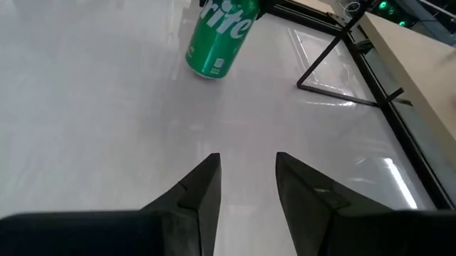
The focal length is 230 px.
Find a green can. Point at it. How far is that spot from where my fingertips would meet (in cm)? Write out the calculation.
Where the fingertips would meet: at (249, 167), depth ≈ 10.9 cm
Green can: at (229, 15), depth ≈ 25.8 cm
Ahead = object depth − fingertip depth = 25.8 − 10.9 = 14.9 cm
Right of the fingertips ≈ -0.9 cm
Down from the fingertips ≈ -14.5 cm
Distance = √(ahead² + right² + down²) = √(14.9² + (-0.9)² + (-14.5)²) = 20.8 cm
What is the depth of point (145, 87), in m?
0.293
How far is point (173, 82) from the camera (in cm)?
31.4
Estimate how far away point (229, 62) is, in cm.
31.0
